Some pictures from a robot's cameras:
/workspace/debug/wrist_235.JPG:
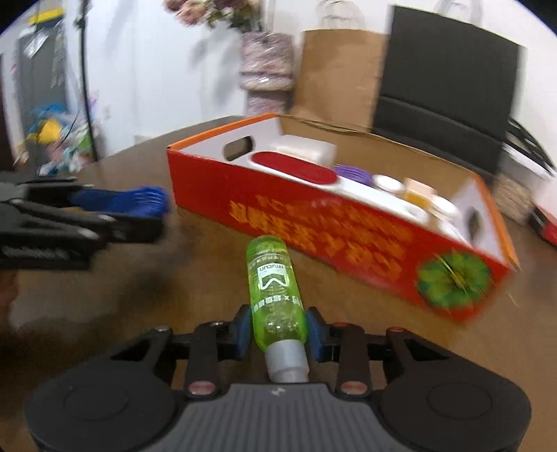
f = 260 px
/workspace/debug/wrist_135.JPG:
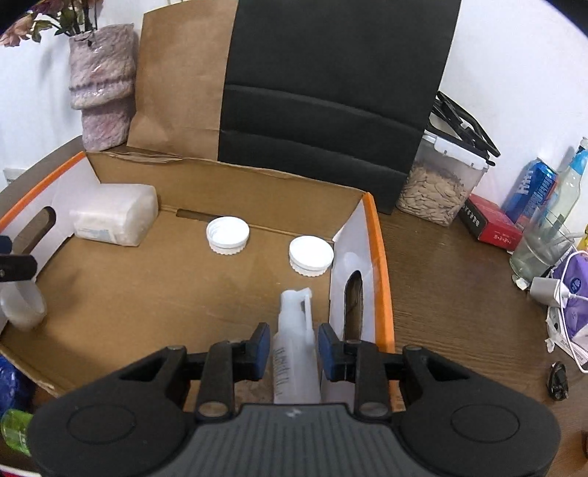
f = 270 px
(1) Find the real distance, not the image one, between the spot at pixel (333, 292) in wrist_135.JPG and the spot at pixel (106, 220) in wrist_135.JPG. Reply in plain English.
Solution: Straight-line distance, the spot at pixel (333, 292) in wrist_135.JPG to the spot at pixel (106, 220) in wrist_135.JPG: 22.4cm.
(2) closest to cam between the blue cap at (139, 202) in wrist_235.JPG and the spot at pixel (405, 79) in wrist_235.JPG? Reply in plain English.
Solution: Comparing how far the blue cap at (139, 202) in wrist_235.JPG and the spot at pixel (405, 79) in wrist_235.JPG are from the camera, the nearer is the blue cap at (139, 202) in wrist_235.JPG.
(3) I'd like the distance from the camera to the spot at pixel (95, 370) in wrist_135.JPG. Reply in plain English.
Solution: The scene depth at the spot at pixel (95, 370) in wrist_135.JPG is 15.2cm.
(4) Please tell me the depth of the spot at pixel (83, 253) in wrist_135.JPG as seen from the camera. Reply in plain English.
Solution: Measured from the camera, the spot at pixel (83, 253) in wrist_135.JPG is 22.1cm away.
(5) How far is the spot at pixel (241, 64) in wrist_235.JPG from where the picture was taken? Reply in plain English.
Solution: The spot at pixel (241, 64) in wrist_235.JPG has a depth from the camera of 49.5cm.
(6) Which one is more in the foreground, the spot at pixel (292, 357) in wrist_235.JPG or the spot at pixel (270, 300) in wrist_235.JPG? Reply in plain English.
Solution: Between the spot at pixel (292, 357) in wrist_235.JPG and the spot at pixel (270, 300) in wrist_235.JPG, the one that comes first in depth is the spot at pixel (292, 357) in wrist_235.JPG.
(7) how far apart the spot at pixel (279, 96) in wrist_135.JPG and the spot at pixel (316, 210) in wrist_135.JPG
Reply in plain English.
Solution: The estimated distance from the spot at pixel (316, 210) in wrist_135.JPG to the spot at pixel (279, 96) in wrist_135.JPG is 15.9cm.
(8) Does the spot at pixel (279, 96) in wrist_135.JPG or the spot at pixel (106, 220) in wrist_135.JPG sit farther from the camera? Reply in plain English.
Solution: Between the spot at pixel (106, 220) in wrist_135.JPG and the spot at pixel (279, 96) in wrist_135.JPG, the one that lies farther from the camera is the spot at pixel (279, 96) in wrist_135.JPG.
